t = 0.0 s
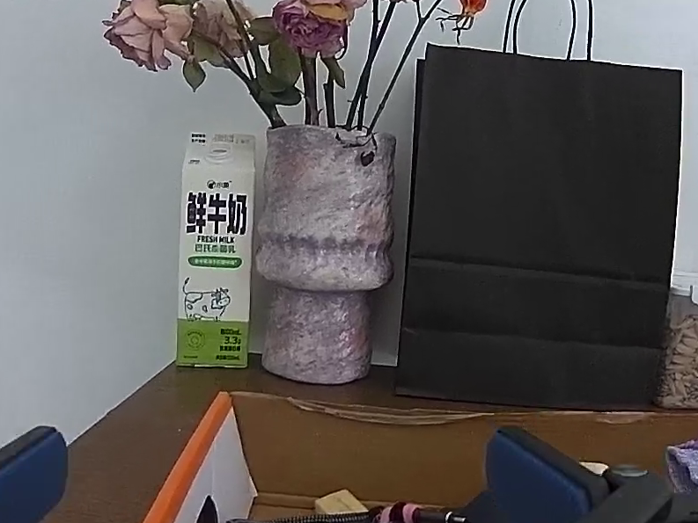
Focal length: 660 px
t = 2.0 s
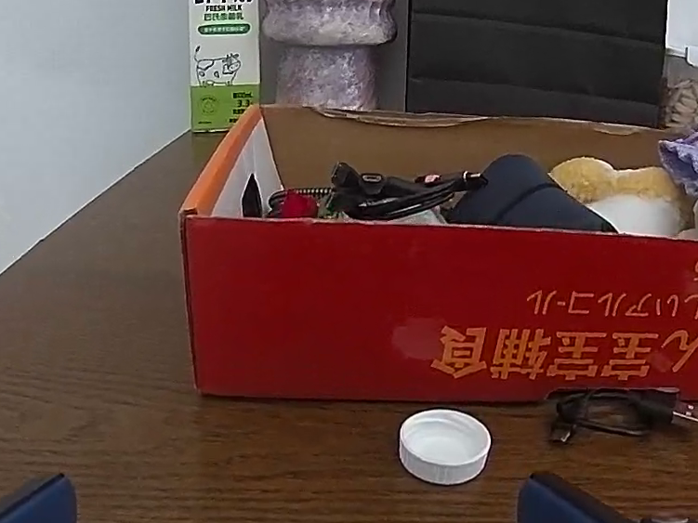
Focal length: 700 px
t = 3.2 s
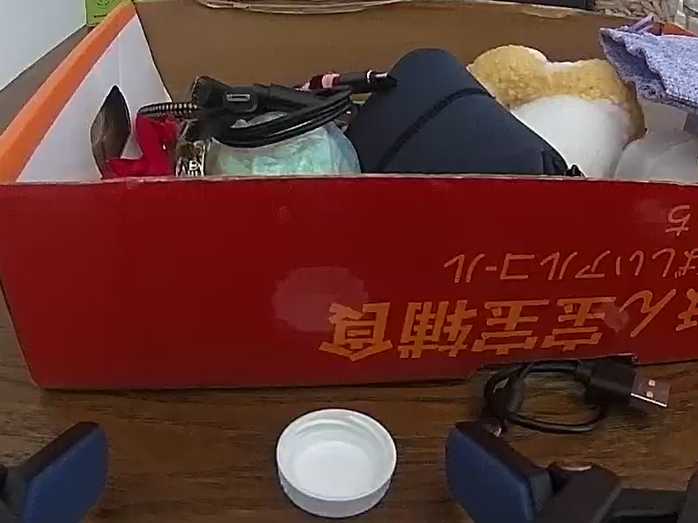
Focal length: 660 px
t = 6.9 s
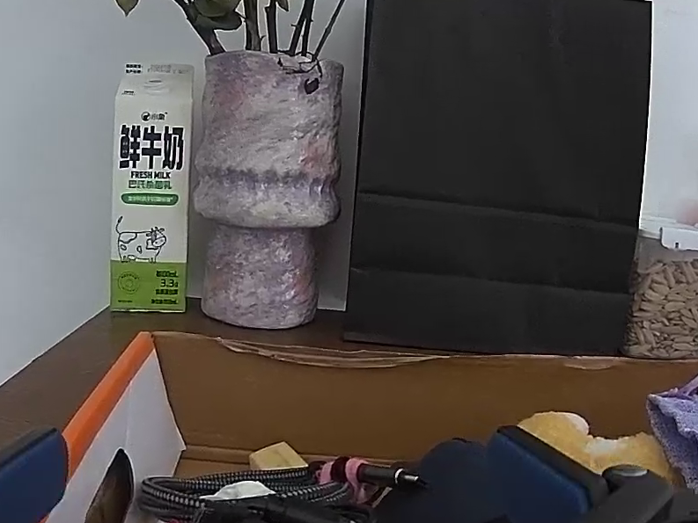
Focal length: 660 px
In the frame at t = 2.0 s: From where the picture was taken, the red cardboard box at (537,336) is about 0.235 meters away.
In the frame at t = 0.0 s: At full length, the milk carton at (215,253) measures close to 0.232 meters.
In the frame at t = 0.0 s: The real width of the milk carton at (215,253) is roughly 0.070 meters.
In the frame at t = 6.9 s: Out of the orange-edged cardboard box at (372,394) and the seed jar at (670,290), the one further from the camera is the seed jar.
